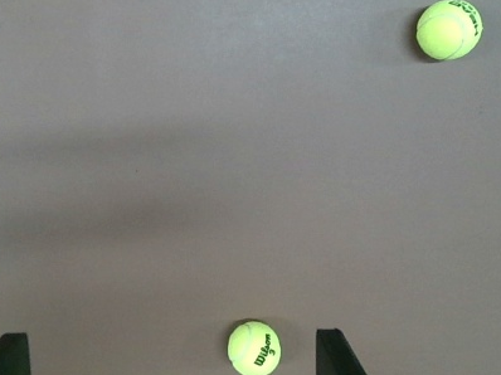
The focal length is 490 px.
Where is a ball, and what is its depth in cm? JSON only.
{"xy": [253, 349], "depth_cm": 60.4}
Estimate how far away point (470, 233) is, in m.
0.62
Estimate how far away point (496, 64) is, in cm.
58.3
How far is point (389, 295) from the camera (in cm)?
64.2
